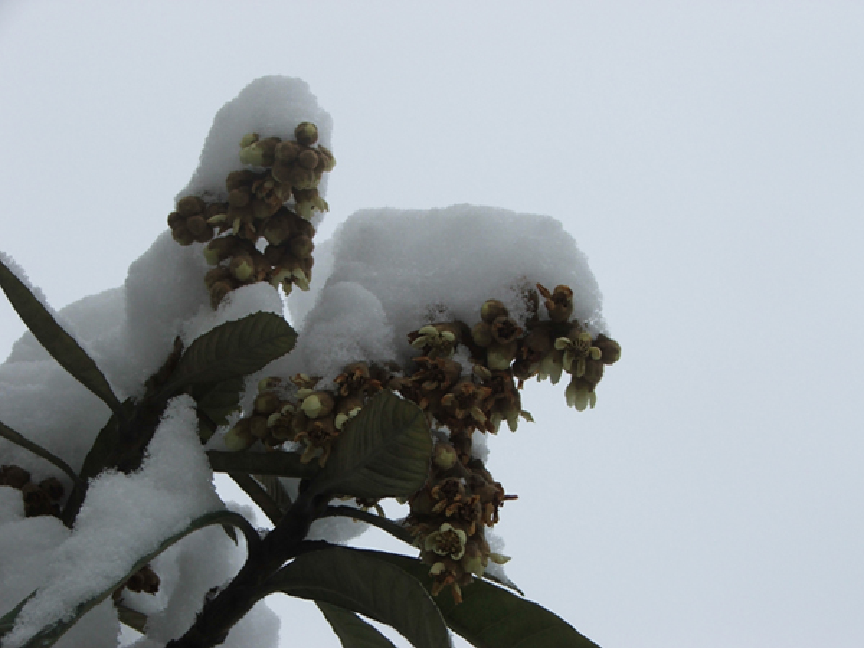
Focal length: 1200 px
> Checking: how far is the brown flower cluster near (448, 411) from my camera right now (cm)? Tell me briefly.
38.2 centimeters, roughly.
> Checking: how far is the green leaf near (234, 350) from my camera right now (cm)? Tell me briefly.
41.1 centimeters, roughly.
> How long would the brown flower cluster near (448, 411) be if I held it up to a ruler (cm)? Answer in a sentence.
It measures roughly 12.8 centimeters.
